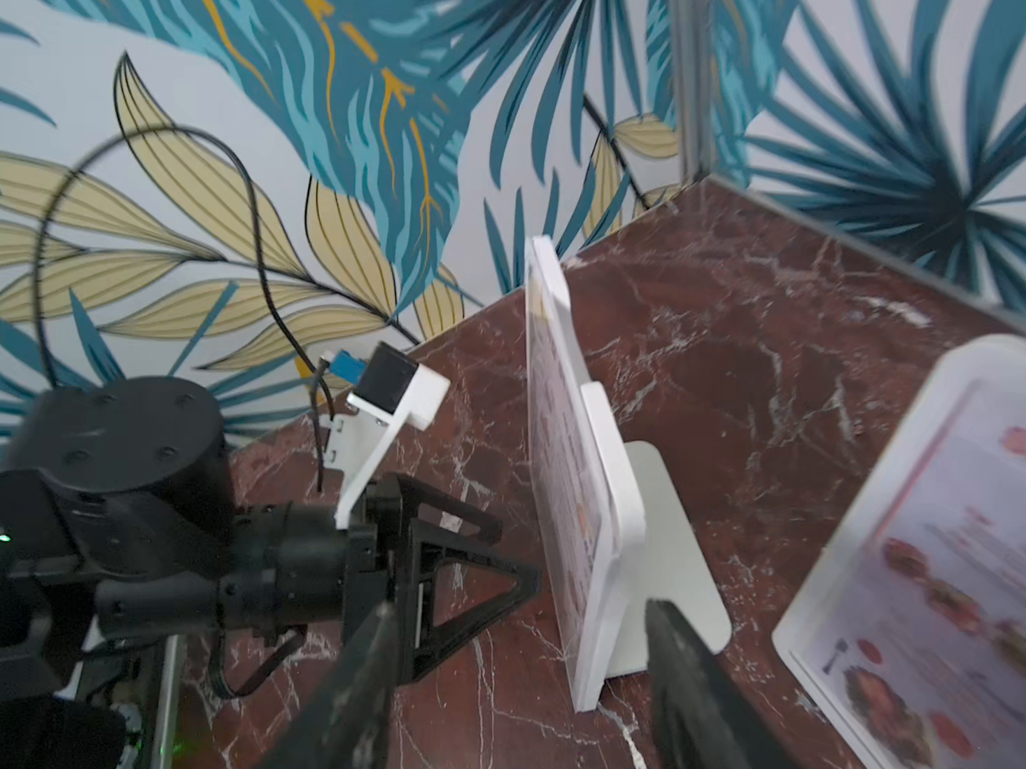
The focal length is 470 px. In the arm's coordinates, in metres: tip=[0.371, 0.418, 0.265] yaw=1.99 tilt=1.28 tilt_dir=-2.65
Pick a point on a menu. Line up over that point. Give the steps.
Menu: at (987, 635)
Where the gripper would land: below the image
Gap right in the image ≈ 0.139 m
Gap up in the image ≈ 0.025 m
Image right, in the arm's axes = (cos(yaw), sin(yaw)) = (cos(1.99), sin(1.99)) = (-0.407, 0.913)
Image up, in the arm's axes = (-sin(yaw), cos(yaw)) = (-0.913, -0.407)
Move = gap right × image right + gap up × image up = 0.139 × (-0.407, 0.913) + 0.025 × (-0.913, -0.407) = (-0.079, 0.117) m
Goal = tip + move = (0.371, 0.418) + (-0.079, 0.117) = (0.292, 0.535) m
Length of the move = √((-0.079)² + 0.117²) = 0.141 m
Lined up to begin with (within 0.02 m)? 0.141 ≥ 0.02, so no
